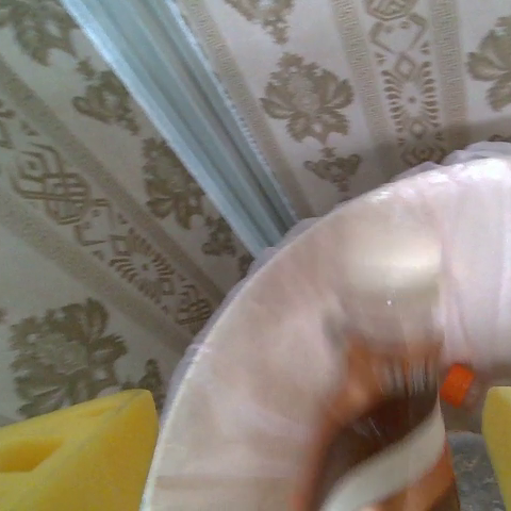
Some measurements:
[request] Would the gripper have to move left or right to meet the brownish bottle at 391,324?
(1) left
(2) right
[reply] 2
[request] What's the approach distance from the fingertips to the brownish bottle at 391,324?
(1) 81 mm
(2) 284 mm
(3) 151 mm
[reply] 3
